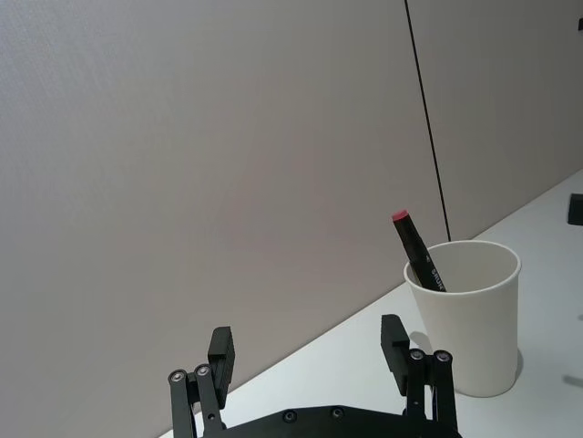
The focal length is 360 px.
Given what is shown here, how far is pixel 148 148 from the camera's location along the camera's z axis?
32.7 centimetres

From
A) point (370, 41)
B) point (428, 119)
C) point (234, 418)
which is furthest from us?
point (428, 119)

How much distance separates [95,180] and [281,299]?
0.23m

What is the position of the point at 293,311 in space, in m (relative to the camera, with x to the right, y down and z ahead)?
(0.001, 0.114, 0.419)

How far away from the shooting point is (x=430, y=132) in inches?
19.56

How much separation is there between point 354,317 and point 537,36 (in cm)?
53.4

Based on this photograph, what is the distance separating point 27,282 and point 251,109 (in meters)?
0.25

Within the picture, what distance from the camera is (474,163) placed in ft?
1.78

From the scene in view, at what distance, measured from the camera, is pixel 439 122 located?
0.50 meters

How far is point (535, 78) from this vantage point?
58.5 cm

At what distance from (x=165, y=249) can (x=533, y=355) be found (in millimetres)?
355

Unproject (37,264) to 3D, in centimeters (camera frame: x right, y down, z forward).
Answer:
(-21.2, 4.2, 29.5)

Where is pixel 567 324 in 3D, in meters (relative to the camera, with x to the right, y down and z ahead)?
(0.269, 0.108, 0.348)

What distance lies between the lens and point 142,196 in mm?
329

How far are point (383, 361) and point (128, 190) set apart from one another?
0.30 metres

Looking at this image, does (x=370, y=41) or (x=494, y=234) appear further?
(x=494, y=234)

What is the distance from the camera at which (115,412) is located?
0.34 meters

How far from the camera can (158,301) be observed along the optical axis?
34.6cm

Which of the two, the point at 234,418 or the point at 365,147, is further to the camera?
the point at 365,147

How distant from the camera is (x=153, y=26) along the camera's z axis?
0.32 metres

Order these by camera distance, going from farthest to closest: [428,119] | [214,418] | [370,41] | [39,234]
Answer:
[428,119]
[370,41]
[39,234]
[214,418]

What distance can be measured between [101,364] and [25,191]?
0.17m

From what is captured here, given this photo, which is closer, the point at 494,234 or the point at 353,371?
the point at 353,371
